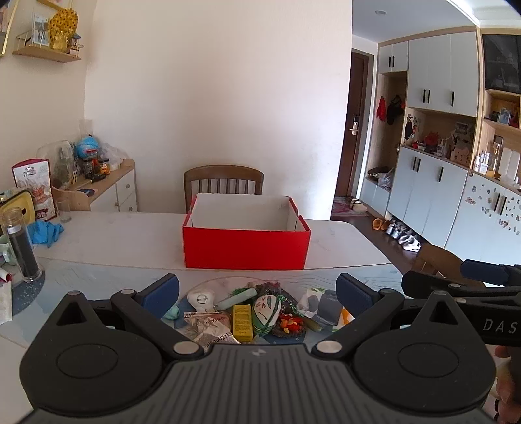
Planning a pinch grasp on the red cardboard box at pixel <228, 231>: how wide is it, in centimeters? Roughly is fine.
Answer: About 28 centimetres, judging by the image.
What distance is there between the white tooth-shaped plush at pixel <201, 299> and the red cardboard box at pixel <228, 231>, in centimeters? Roughly is fine.
Answer: They're about 15 centimetres apart.
Give me the range from the camera to the white tooth-shaped plush at pixel <201, 299>. In centimeters, please. Roughly is fine.
Answer: 43 centimetres from the camera.
Work out how far the red cardboard box at pixel <228, 231> is from the camera's viewpoint. In centimeters, please. Roughly is fine.
Answer: It's 51 centimetres away.
